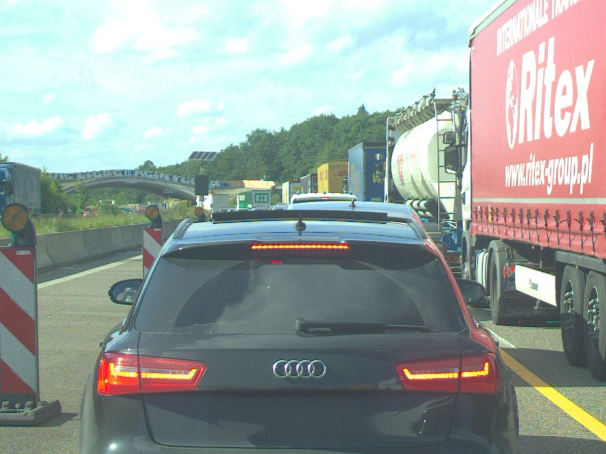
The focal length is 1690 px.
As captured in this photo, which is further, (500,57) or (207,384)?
(500,57)

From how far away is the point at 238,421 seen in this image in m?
6.22

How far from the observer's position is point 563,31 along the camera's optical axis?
54.5ft

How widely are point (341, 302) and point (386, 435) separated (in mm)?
530

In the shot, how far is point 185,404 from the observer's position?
6590 millimetres

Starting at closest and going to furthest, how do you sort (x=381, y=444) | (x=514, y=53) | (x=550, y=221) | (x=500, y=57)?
(x=381, y=444)
(x=550, y=221)
(x=514, y=53)
(x=500, y=57)

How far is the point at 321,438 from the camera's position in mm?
6325

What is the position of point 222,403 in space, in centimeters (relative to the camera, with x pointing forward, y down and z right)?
(649, 67, -31)

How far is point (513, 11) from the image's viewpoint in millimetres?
20577

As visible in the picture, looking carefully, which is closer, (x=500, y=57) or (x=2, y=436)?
(x=2, y=436)

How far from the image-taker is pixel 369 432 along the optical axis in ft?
20.9

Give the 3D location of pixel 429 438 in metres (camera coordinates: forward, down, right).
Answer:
(6.43, 0.80, 0.48)

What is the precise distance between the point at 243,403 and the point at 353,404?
416 mm

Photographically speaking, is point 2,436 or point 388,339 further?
point 2,436

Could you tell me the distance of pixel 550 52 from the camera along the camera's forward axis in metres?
17.7

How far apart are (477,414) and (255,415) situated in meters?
0.85

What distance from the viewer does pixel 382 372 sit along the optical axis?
641 centimetres

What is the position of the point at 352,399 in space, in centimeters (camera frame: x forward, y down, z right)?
(643, 65, 19)

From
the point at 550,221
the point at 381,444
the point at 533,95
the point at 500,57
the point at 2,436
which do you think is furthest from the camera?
the point at 500,57

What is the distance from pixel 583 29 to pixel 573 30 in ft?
1.69

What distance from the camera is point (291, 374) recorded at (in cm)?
645

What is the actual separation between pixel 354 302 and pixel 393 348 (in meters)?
0.24

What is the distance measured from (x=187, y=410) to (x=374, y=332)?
1003 millimetres
